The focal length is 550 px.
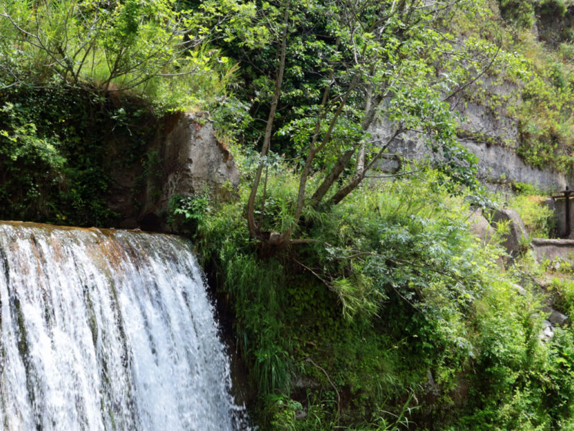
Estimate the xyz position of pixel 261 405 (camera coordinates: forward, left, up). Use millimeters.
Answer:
(6552, 296, -2271)

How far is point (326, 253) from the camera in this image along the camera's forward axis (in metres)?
7.35

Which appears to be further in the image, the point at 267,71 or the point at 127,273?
the point at 267,71

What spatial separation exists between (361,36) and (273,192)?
245 cm

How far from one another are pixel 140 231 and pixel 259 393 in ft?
8.59

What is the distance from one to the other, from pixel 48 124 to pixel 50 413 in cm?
483

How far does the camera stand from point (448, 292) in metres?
7.64

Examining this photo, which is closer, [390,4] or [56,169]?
[56,169]

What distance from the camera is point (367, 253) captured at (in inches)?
276

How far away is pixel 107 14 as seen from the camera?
8.18m

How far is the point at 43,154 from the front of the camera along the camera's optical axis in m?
7.75

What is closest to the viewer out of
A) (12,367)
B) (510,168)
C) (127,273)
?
(12,367)

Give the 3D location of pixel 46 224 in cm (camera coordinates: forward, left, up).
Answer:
(617, 263, -10)

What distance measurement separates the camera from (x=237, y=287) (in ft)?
23.1

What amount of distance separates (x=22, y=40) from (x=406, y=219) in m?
6.20

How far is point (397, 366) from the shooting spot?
24.3ft

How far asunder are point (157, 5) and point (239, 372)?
17.2 feet

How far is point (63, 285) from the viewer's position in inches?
217

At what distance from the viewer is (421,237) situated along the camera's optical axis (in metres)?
7.22

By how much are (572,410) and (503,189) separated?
7653mm

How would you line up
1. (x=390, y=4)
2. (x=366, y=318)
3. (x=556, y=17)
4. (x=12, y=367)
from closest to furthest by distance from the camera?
(x=12, y=367), (x=366, y=318), (x=390, y=4), (x=556, y=17)

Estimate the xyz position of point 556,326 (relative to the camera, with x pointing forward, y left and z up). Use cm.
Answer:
(984, -501, -206)

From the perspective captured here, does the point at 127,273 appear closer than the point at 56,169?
Yes
